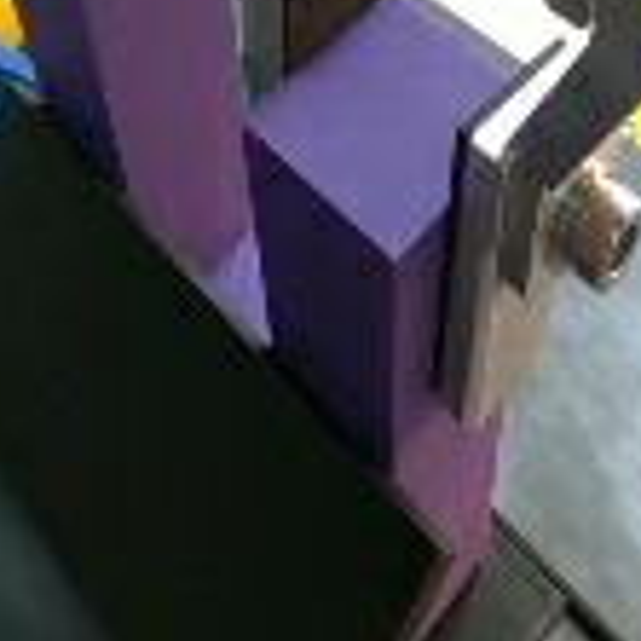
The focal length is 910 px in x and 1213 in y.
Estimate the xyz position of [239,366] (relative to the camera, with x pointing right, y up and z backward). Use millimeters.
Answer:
(-13, -6, -149)

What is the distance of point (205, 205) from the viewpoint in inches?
7.77

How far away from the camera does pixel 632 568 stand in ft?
1.139

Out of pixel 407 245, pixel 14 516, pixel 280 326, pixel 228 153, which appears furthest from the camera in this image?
pixel 228 153

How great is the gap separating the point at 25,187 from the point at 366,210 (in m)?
0.090

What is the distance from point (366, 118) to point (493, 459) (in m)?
0.069

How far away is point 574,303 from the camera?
42.2 centimetres

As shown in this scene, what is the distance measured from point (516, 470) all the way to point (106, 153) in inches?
9.60

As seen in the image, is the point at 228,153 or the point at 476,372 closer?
the point at 476,372

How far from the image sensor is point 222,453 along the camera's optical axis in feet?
0.490

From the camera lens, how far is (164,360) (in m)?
0.158

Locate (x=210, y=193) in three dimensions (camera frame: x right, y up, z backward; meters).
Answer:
(-0.023, 0.020, -0.197)

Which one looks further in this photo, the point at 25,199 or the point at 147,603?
the point at 25,199

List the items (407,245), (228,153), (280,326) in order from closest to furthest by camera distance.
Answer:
(407,245), (280,326), (228,153)

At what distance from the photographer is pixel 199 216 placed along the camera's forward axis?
0.648ft

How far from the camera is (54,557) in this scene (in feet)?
0.548

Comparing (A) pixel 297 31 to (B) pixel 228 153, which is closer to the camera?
(A) pixel 297 31

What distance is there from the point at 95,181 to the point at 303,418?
0.191 feet

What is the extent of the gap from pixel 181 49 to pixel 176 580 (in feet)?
0.244

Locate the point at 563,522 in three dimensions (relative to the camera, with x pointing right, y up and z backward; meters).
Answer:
(0.098, -0.062, -0.360)

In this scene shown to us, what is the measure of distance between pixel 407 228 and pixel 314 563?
4.3 cm

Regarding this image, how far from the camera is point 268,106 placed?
0.130 meters

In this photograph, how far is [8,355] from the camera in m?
0.180
